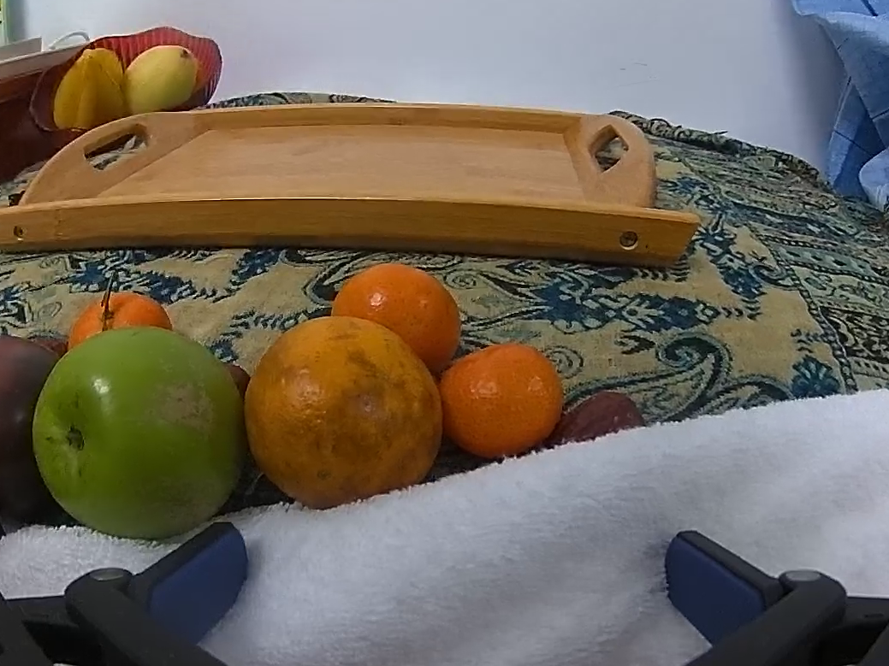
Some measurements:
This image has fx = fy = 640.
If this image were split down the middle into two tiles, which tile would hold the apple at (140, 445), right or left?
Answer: Left.
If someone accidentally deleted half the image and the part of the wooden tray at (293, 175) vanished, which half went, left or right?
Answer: Left.
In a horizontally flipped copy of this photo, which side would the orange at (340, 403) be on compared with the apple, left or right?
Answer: Left.
